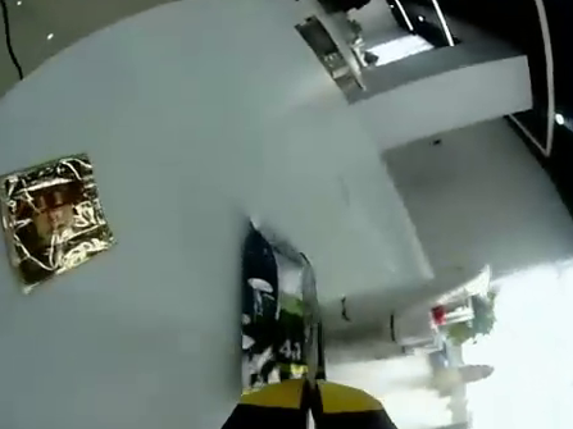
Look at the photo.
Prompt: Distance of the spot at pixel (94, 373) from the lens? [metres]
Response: 0.10 m

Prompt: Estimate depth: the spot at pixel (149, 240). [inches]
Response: 6 in

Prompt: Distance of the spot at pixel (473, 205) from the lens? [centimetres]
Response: 246 cm

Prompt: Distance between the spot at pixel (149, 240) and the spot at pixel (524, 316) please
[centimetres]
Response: 278 cm

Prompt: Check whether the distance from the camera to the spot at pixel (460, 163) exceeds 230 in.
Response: no

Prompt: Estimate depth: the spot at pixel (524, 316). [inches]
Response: 63 in

